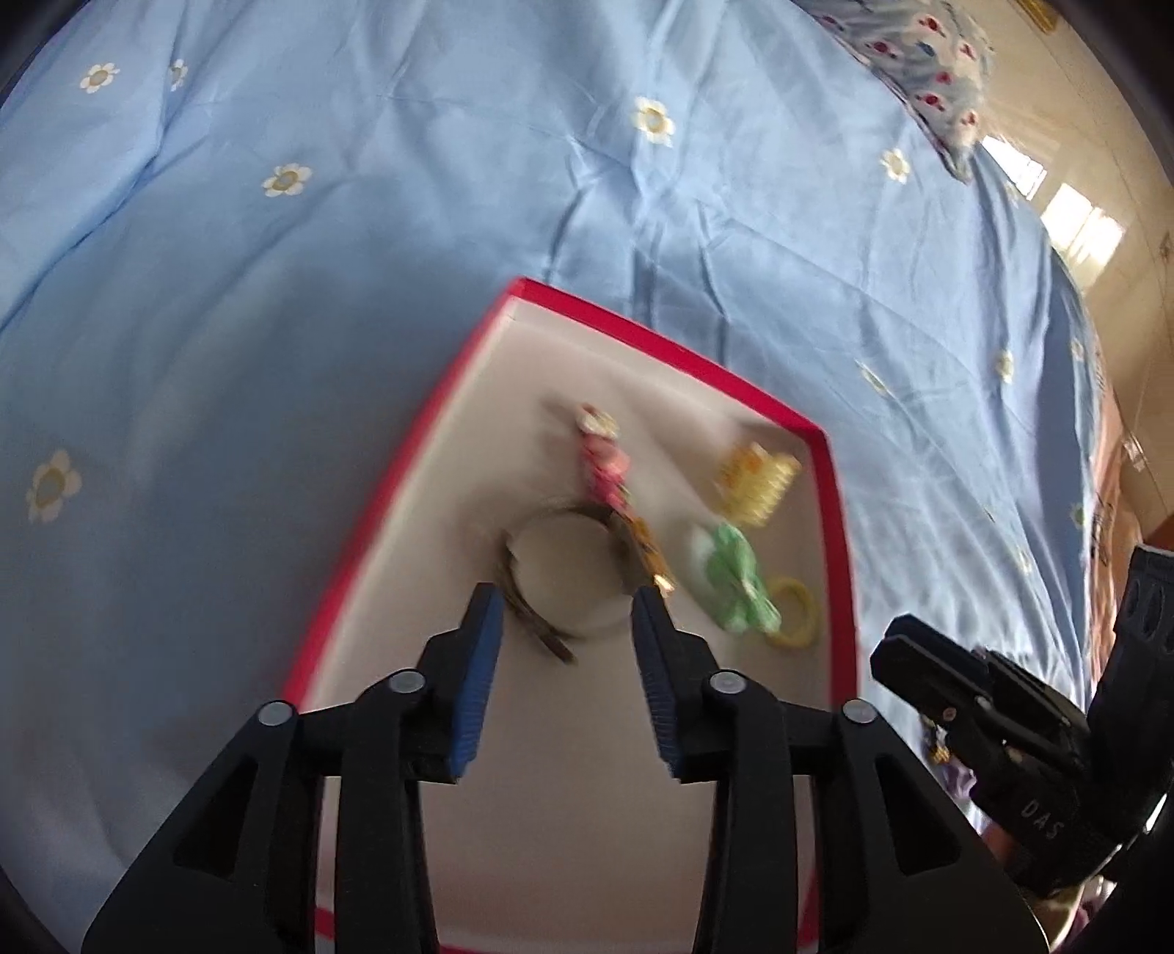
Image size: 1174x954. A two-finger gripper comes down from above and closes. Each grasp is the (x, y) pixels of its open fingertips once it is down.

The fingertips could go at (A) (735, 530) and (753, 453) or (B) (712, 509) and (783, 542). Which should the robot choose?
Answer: A

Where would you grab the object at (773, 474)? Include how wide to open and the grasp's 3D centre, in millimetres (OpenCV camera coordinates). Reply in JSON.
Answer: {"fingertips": [[711, 448], [777, 528]], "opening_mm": 55, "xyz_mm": [93, 3, 224]}

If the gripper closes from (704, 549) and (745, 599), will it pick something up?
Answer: No

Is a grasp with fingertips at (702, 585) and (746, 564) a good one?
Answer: Yes

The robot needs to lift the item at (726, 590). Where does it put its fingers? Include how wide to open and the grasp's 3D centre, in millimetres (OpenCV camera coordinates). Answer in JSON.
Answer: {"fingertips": [[692, 621], [786, 588]], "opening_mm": 63, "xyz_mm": [80, 54, 188]}

